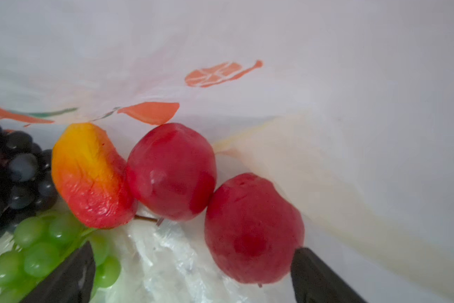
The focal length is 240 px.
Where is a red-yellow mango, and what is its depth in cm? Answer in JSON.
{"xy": [90, 177], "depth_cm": 15.5}
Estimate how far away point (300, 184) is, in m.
0.19
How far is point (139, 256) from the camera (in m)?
0.17
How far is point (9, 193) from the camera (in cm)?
15.6
